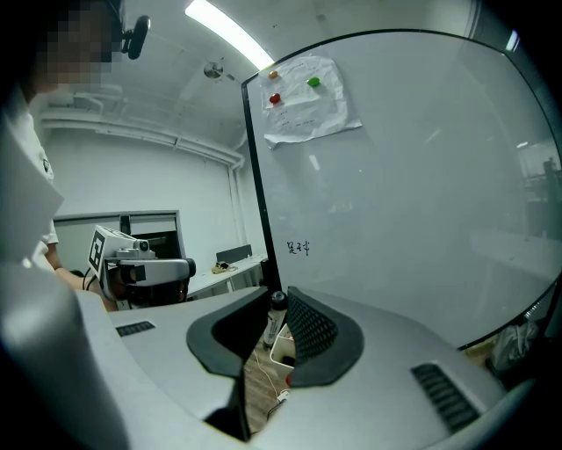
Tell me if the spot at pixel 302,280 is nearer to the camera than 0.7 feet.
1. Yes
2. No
2.
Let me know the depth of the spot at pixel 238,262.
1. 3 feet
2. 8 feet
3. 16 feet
2.
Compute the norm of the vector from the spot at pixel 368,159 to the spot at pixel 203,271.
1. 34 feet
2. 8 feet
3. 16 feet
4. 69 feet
2.
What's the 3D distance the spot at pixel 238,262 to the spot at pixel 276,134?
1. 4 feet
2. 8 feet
2.
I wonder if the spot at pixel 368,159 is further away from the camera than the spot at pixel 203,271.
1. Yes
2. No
2.
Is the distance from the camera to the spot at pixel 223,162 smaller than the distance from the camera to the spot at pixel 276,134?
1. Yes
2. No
2.
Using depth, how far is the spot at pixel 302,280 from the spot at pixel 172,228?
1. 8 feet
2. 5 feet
1.
